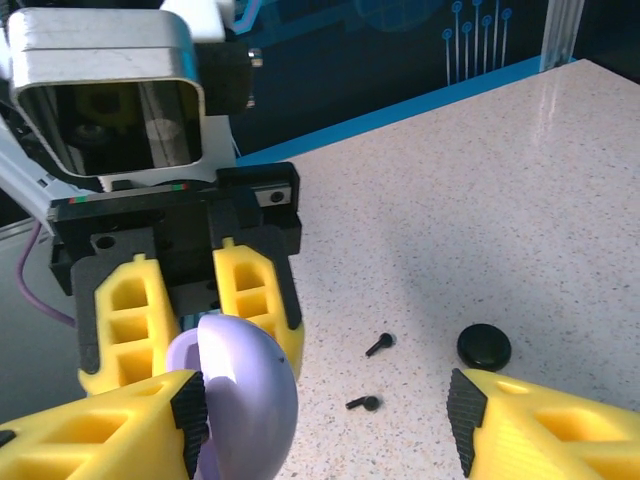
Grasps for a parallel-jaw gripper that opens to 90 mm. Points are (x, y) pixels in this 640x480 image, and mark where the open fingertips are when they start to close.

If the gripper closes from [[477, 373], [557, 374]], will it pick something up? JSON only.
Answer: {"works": false, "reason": "slips"}

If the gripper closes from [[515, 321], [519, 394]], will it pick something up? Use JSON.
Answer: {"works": false, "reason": "slips"}

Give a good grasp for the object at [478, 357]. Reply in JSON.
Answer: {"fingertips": [[446, 343], [522, 357]]}

